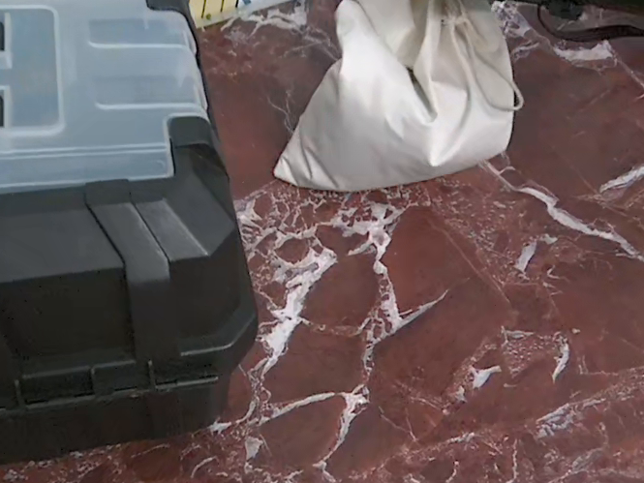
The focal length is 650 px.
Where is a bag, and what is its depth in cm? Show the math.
Position in the image: (409, 113)
Endpoints: (336, 17), (512, 77)
Apparent size = √((512 - 336)² + (77 - 17)²) = 186 px
Actual size ≈ 13.0 cm
Depth = focal length · actual size / apparent size = 650 · 13.0 / 186 = 45.4 cm
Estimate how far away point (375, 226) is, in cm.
50.6
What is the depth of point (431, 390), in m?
0.435
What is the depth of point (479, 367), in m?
0.449
